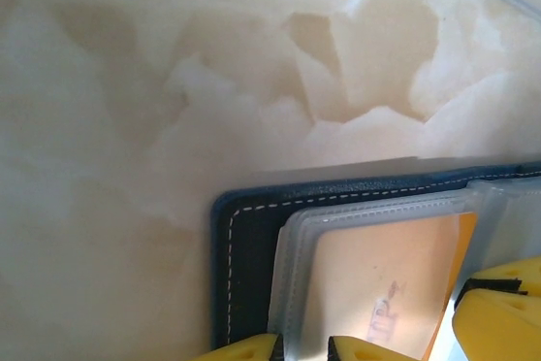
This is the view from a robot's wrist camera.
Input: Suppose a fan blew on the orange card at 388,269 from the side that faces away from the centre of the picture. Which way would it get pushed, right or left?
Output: left
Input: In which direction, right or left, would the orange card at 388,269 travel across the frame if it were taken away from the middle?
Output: right
